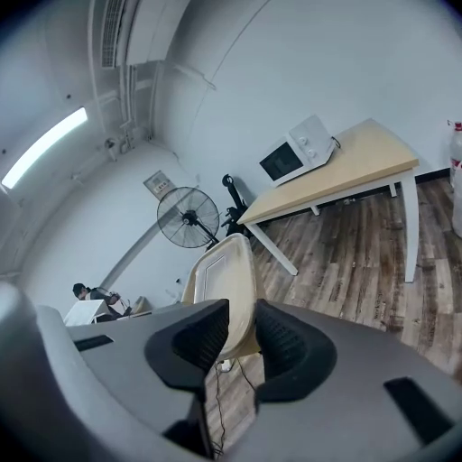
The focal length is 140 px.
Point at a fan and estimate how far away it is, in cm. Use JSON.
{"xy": [189, 218], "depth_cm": 175.4}
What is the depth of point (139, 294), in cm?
231.5
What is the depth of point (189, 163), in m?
2.84
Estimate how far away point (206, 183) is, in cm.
302.5
